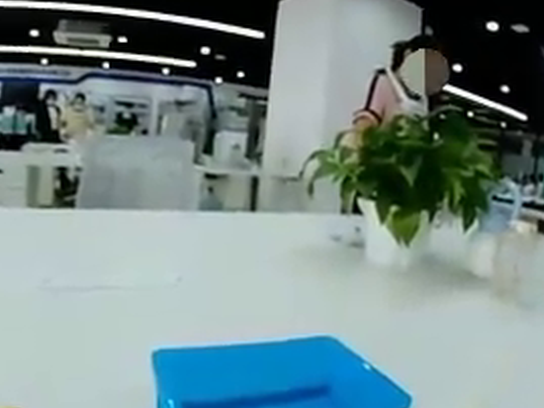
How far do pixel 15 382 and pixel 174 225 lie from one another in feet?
2.392

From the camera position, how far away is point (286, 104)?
382.5 cm

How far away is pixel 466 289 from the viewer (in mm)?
730

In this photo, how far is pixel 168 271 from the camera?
0.681 m

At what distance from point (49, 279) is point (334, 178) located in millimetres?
570

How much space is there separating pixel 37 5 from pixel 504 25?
5182 millimetres

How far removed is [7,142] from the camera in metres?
4.600

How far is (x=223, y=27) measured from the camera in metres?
4.915

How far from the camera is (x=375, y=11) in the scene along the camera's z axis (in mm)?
3371

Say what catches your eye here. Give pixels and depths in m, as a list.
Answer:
- potted plant (405, 174): 0.709 m
- container (282, 406): 0.339 m

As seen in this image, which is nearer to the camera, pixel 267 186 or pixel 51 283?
pixel 51 283

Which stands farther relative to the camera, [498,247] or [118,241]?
[118,241]

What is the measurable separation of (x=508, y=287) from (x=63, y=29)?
5.516m

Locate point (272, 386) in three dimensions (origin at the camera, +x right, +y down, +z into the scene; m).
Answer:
(0.002, 0.162, 0.355)

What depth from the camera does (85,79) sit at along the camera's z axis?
4.815 meters

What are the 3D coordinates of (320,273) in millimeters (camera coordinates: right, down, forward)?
(88, 125, 756)

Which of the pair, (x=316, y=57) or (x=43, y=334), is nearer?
(x=43, y=334)

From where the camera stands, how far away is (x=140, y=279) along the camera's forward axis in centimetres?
62.5
